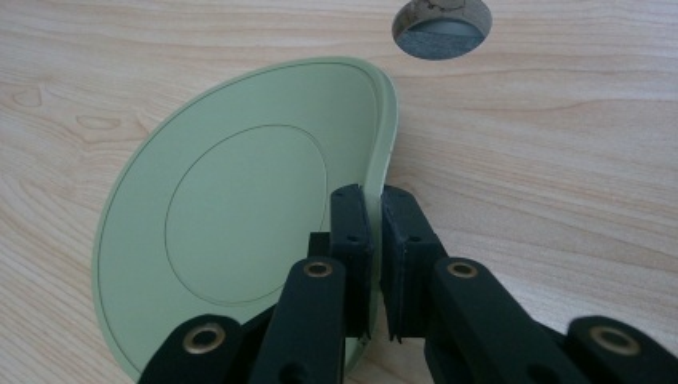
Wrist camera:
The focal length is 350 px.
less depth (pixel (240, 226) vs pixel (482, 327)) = Pixel (482, 327)
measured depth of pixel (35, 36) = 26.3 centimeters
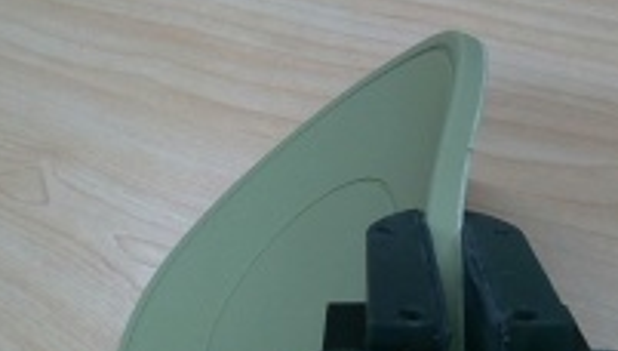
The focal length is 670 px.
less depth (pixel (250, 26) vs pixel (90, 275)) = Pixel (90, 275)
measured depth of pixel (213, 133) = 25.9 centimeters
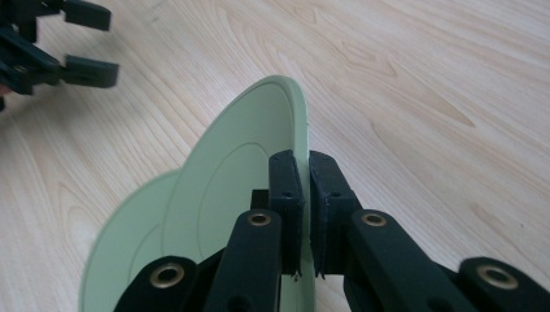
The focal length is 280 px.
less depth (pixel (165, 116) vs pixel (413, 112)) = Pixel (413, 112)
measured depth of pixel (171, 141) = 25.3 centimeters
